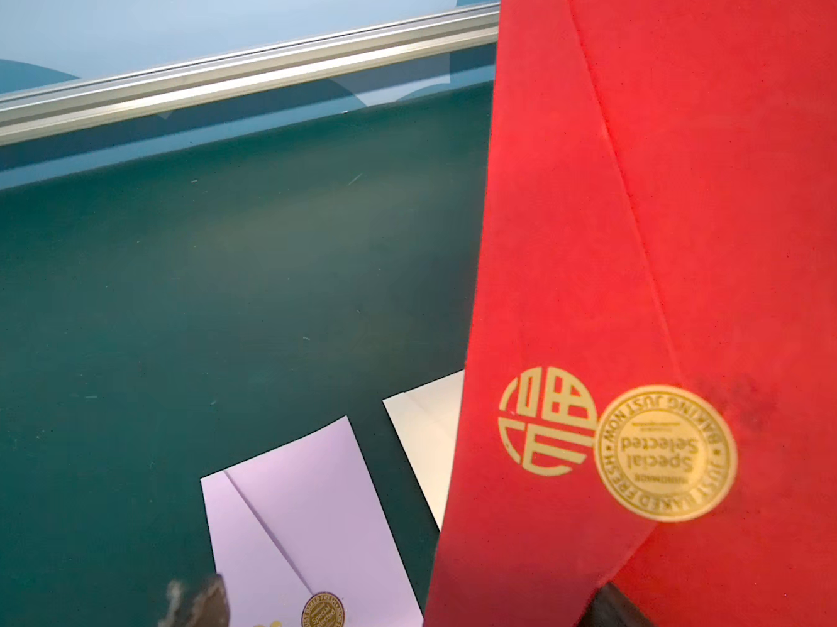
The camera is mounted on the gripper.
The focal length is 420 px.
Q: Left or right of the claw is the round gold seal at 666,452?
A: Right
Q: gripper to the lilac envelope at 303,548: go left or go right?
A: Left
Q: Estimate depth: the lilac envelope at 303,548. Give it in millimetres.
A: 268 mm
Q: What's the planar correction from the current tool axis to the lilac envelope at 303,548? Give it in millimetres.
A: Left by 61 mm; down by 143 mm
